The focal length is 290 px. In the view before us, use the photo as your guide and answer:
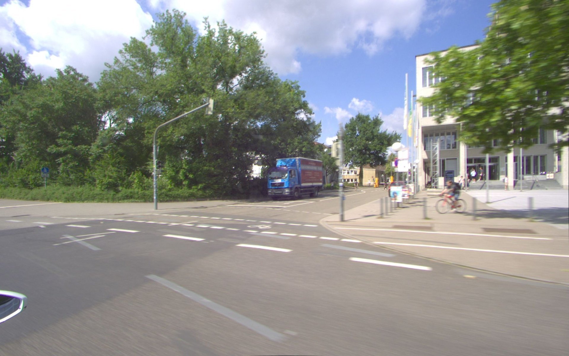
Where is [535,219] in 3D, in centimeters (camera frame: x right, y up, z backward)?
(984, -135, -1141)

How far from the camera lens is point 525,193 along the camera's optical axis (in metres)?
31.2

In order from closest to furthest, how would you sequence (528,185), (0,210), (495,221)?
(495,221)
(0,210)
(528,185)

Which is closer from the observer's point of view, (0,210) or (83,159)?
(0,210)

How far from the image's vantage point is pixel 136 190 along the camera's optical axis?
2395 cm

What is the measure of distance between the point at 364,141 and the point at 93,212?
6154 centimetres

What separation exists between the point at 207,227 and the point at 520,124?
1333 centimetres

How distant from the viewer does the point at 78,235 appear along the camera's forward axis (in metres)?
8.61

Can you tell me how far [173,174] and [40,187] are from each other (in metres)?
14.1

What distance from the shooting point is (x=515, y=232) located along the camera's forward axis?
8523 millimetres

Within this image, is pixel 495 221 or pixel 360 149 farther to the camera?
pixel 360 149

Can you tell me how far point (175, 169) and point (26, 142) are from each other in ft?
45.8

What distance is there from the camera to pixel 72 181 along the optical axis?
1050 inches

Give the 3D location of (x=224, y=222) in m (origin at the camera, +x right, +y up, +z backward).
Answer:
(-2.37, -1.50, -11.48)

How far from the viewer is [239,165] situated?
30.0 meters

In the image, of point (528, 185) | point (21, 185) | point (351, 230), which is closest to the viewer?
point (351, 230)

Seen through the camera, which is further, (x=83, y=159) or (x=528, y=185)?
(x=528, y=185)

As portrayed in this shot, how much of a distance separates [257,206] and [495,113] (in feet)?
44.5

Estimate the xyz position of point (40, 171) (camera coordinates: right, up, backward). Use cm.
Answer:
(-2649, 131, -3156)

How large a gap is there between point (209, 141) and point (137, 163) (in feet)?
26.0

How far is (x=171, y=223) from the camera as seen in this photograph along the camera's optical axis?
1142 centimetres

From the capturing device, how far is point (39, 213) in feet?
53.4

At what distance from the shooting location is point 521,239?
25.5 ft
